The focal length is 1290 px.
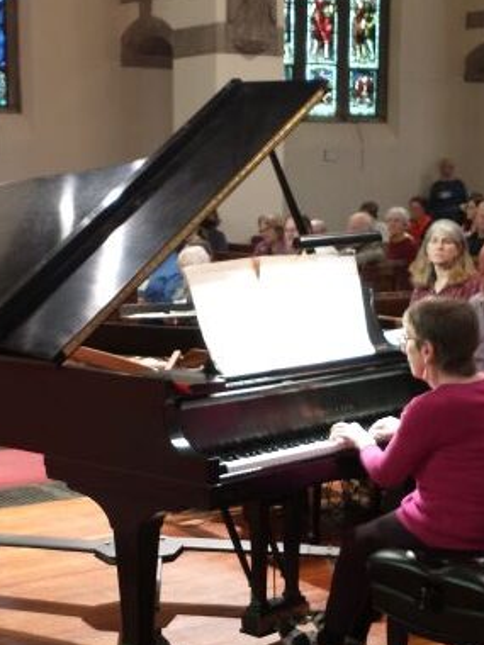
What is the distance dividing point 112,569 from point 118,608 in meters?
0.43

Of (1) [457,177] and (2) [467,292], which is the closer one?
(2) [467,292]

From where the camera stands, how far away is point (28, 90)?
13762 millimetres

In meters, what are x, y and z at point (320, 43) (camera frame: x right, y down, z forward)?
(0.91, -3.26, 15.44)

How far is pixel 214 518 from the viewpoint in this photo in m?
5.88

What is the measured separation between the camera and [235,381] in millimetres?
3912

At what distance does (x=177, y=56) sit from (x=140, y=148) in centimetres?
159

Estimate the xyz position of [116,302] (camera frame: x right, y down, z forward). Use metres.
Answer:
(-0.36, -0.06, 3.72)

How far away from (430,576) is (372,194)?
1258 centimetres

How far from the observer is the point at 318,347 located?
4273mm

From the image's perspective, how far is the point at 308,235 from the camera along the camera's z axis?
464 centimetres

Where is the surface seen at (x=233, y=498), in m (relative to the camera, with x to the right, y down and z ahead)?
(-0.02, 0.50, 3.66)

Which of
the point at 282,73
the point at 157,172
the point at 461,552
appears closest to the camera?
the point at 461,552

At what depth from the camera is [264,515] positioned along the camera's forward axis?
4316 millimetres

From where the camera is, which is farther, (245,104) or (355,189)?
(355,189)

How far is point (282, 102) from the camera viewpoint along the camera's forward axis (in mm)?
4285

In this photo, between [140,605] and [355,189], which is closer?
[140,605]

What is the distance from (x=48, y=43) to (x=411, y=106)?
4648 mm

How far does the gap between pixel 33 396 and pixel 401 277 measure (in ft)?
22.5

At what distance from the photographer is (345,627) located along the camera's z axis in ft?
13.4

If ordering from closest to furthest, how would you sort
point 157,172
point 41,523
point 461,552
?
point 461,552, point 157,172, point 41,523

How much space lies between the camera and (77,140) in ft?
46.3

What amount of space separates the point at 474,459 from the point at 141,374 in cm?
100
